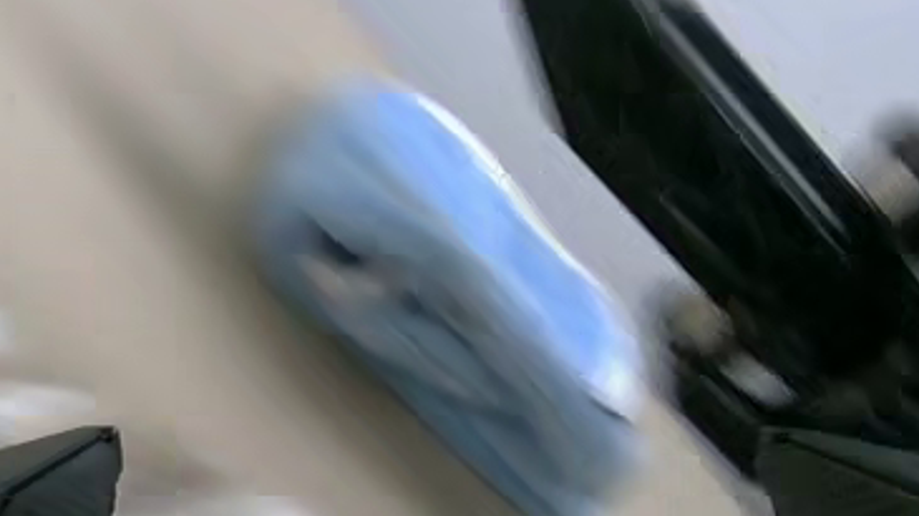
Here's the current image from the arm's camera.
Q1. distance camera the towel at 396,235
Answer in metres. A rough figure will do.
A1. ~0.29 m

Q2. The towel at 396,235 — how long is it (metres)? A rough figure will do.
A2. ~0.15 m

